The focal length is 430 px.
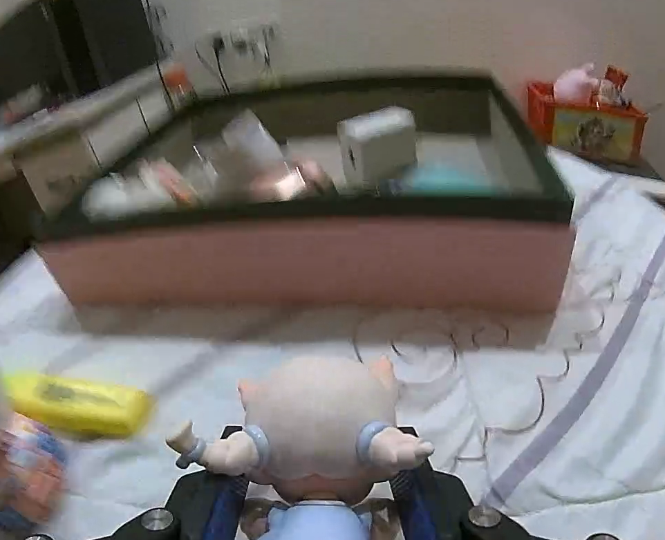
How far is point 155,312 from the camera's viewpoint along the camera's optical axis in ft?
0.701

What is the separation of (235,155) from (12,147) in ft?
3.723

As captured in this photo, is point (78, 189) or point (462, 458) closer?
point (462, 458)

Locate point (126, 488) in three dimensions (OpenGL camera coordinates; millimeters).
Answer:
(-77, -79, -131)

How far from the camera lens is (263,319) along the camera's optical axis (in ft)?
0.647

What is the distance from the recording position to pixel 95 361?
189mm

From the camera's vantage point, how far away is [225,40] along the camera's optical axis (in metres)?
1.209

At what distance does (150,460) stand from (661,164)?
164.3 centimetres

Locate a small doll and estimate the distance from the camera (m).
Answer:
(317, 432), 0.093 m

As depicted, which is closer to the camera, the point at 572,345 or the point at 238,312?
the point at 572,345

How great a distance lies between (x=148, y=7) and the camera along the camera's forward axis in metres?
1.143

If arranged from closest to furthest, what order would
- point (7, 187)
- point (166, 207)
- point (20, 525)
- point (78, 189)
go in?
point (20, 525) → point (166, 207) → point (78, 189) → point (7, 187)

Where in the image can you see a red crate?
(588,117)

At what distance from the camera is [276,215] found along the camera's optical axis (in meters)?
0.174

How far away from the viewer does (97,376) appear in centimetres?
18.1

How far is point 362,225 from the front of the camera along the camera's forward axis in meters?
0.170

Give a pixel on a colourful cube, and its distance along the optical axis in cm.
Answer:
(14, 473), 11.6 cm

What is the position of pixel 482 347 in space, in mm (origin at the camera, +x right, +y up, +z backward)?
(62, -30, -165)

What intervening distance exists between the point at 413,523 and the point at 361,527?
0.013m

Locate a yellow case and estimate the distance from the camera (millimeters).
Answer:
(75, 404), 153 millimeters
